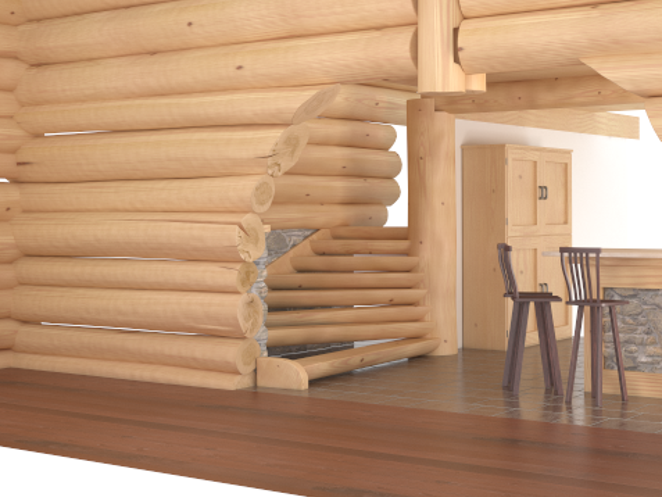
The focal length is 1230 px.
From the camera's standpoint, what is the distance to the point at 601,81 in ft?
41.7

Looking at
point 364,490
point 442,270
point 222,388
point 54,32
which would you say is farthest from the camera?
point 442,270

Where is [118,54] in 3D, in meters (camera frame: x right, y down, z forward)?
(-2.13, -1.94, 12.30)

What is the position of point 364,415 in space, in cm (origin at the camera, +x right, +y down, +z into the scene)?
(27, 133, 986)

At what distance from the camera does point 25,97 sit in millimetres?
12948

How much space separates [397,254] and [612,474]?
676 centimetres

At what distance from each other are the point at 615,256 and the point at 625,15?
2486 mm

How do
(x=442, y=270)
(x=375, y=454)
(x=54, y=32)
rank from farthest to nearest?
(x=442, y=270), (x=54, y=32), (x=375, y=454)

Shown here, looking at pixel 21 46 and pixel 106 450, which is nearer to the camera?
pixel 106 450

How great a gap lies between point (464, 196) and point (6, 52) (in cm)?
549

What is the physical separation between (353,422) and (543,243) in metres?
6.21

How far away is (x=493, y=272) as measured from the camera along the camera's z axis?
47.4ft

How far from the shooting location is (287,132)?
1115 cm

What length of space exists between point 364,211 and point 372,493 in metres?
8.14

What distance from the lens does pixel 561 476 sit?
758 cm

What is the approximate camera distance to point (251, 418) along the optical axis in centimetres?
976

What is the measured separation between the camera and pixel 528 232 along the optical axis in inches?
581

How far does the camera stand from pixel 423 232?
13936mm

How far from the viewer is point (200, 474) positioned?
25.3 feet

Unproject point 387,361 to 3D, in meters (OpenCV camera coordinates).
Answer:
(0.60, 1.19, 13.01)

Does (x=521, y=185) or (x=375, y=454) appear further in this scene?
(x=521, y=185)

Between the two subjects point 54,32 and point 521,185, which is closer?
point 54,32

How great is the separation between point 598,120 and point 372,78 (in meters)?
8.20
